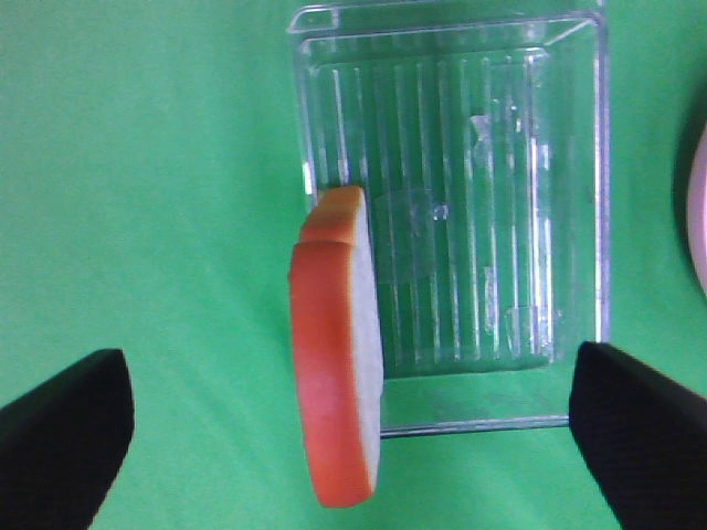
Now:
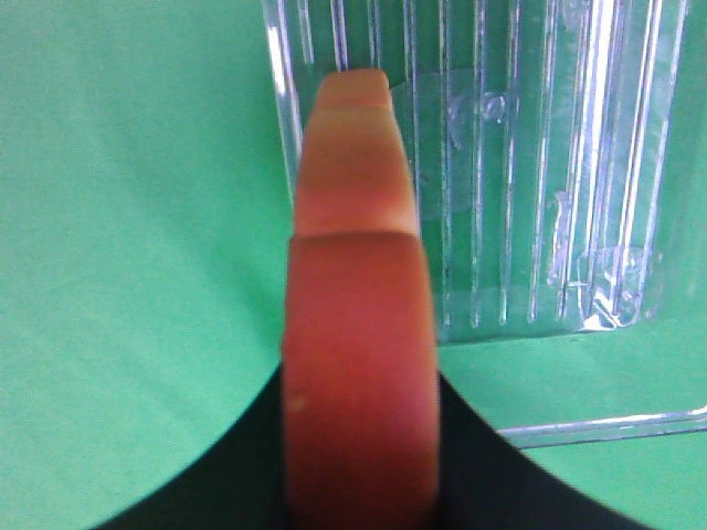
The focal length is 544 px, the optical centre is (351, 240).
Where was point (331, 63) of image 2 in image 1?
[338, 183]
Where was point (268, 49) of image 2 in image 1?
[303, 176]
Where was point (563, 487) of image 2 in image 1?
on the gripper
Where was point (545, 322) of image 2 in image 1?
[488, 360]
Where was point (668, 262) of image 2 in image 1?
[566, 318]
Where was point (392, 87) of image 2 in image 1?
[375, 198]
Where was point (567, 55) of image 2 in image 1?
[481, 182]
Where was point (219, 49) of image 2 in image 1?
[273, 175]
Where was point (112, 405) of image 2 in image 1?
[178, 416]
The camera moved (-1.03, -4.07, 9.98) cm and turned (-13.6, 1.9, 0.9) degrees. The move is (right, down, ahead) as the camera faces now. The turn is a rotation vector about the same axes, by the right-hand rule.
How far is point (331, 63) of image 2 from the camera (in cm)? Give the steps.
Match in image 1: (338, 183)
Lens distortion: small
Corrected for the turn = (338, 183) rotated by (13.6, -1.9, -0.9) degrees = (317, 47)
Shift in y = 47 - 63 = -16 px
Pixels from centre = 47 - 240 = -193 px
Depth = (focal length · move down - pixels from centre · move ahead) / shift = (544 · (-4.07) - (-193) · 9.98) / (-16) = (-2214.08 - (-1926.14)) / (-16) = -287.94 / (-16) = 18.0 cm
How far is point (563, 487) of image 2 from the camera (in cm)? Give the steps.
Match in image 1: it moves with the camera, so can't triangulate
Depth by eye ≈ 6.8 cm
